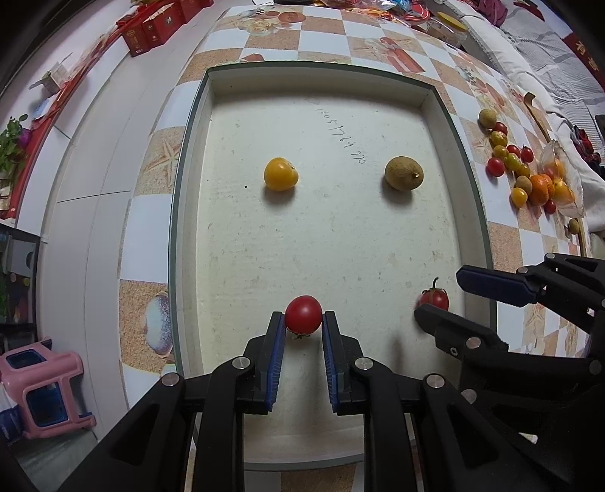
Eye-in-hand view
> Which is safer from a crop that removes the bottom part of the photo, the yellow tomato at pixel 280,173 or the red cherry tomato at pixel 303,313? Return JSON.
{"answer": "the yellow tomato"}
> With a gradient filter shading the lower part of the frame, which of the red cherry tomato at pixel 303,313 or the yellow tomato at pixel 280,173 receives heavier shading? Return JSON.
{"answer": "the red cherry tomato"}
